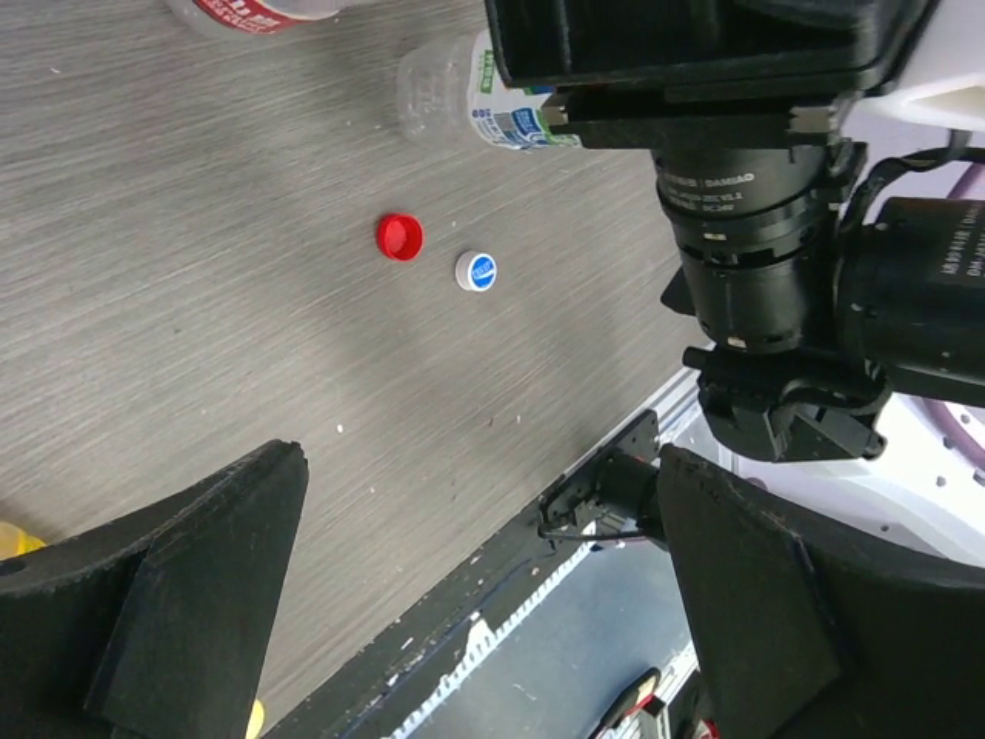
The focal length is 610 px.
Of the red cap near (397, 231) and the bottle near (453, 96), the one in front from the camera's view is the bottle.
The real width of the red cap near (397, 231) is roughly 33 mm.
